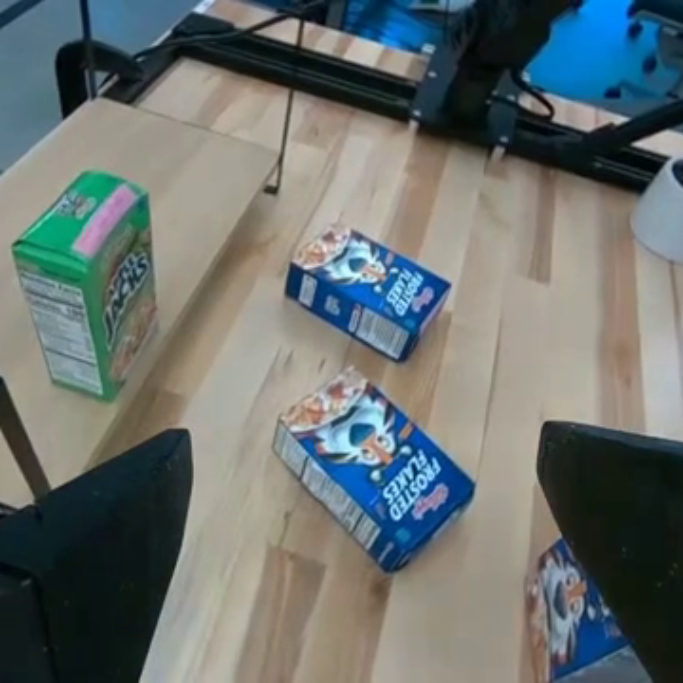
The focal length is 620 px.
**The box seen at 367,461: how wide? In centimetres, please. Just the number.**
8.1

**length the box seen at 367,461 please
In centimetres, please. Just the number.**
12.3

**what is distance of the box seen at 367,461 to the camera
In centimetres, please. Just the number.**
40.4

